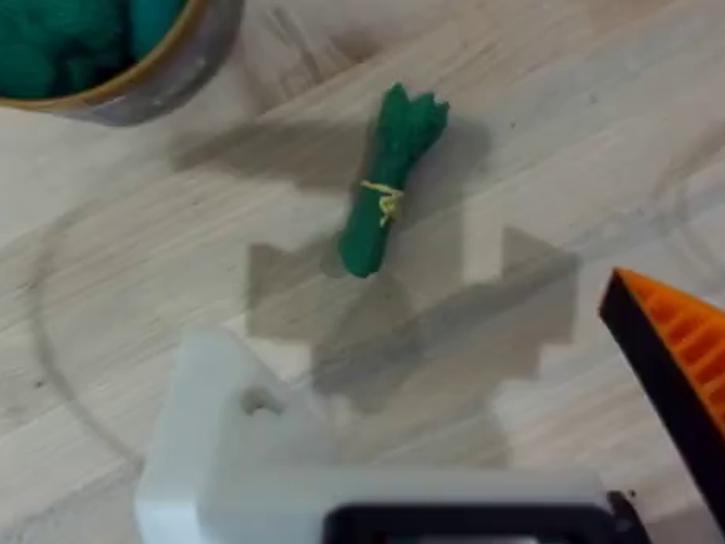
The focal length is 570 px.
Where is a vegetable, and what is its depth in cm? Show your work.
Location: (389, 177)
Edges: (363, 277), (419, 95)
Apparent size = √((419 - 363)² + (277 - 95)²) = 190 px
Physical size ≈ 9.5 cm
Distance = focal length · physical size / apparent size = 570 · 9.5 / 190 = 28.5 cm
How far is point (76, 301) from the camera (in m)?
0.316
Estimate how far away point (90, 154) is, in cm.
30.8
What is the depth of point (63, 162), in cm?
30.8
